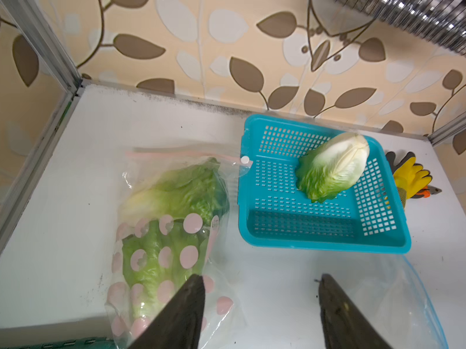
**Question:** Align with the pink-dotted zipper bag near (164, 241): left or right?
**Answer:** Left.

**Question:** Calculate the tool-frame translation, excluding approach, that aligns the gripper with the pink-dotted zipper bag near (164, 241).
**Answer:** Left 13.2 centimetres and down 10.8 centimetres.

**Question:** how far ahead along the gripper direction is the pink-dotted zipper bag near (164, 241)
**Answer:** 13.5 centimetres.

